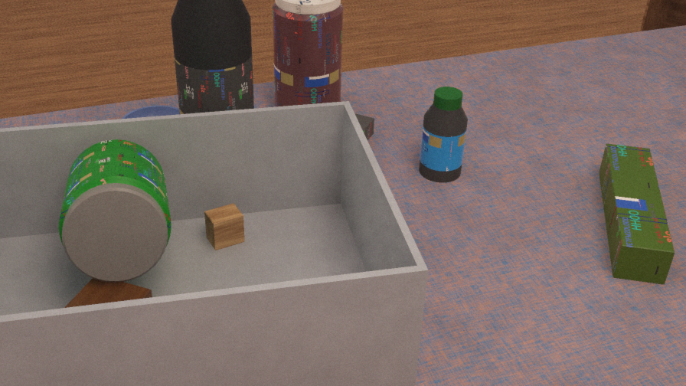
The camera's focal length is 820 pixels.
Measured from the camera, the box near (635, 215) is 791 mm away.
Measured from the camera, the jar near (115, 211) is 640 mm away.
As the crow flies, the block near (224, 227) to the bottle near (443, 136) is 255 mm.
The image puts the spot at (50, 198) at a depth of 780 mm.
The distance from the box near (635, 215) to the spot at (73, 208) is 516 mm.
